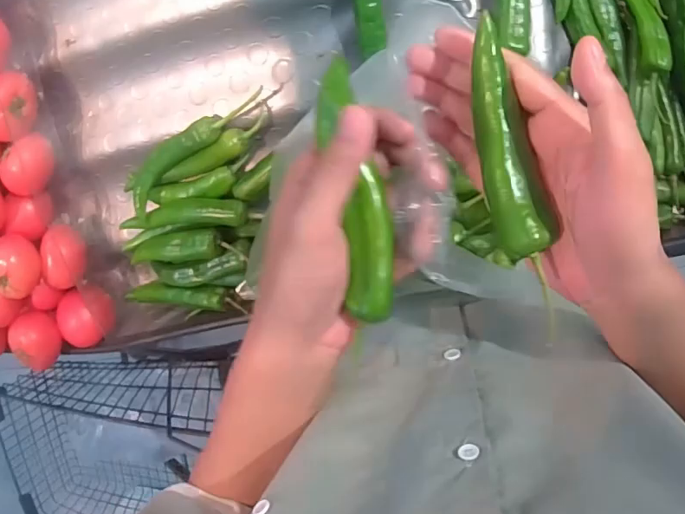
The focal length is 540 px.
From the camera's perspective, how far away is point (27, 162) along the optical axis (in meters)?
0.479

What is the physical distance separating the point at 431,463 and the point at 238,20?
0.404 metres

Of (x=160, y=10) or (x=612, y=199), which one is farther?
(x=160, y=10)

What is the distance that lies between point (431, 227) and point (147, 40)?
372mm

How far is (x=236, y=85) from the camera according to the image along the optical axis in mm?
491

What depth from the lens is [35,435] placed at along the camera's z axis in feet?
3.562

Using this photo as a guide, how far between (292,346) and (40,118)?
1.497ft

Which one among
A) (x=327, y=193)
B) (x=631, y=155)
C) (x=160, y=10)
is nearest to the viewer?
(x=631, y=155)

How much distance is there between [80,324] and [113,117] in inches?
9.50

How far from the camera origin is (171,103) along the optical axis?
1.666 feet

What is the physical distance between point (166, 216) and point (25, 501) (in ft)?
3.168

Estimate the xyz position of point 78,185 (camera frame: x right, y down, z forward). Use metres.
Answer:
(-0.312, -0.078, 0.565)

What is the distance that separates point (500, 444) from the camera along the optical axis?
27.1 centimetres

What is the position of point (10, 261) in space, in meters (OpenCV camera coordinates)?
(-0.366, 0.006, 0.499)

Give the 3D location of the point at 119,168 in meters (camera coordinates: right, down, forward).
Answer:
(-0.252, -0.094, 0.553)

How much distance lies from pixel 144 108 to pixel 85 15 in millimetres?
120

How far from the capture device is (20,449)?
103.1 cm

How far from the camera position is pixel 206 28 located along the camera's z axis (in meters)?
0.464

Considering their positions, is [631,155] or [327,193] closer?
[631,155]

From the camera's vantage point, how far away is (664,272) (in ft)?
0.750

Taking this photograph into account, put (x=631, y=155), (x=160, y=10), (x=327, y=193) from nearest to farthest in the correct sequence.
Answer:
(x=631, y=155), (x=327, y=193), (x=160, y=10)

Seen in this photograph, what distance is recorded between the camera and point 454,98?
0.275 m
